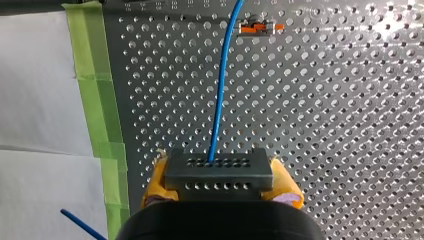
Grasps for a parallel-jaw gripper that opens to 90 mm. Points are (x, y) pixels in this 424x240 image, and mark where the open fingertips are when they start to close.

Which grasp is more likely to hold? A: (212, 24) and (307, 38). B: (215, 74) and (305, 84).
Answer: A

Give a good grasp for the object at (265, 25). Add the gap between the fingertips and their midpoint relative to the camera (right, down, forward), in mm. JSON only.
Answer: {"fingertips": [[258, 48], [262, 6]], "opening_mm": 32, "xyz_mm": [37, -80, 241]}

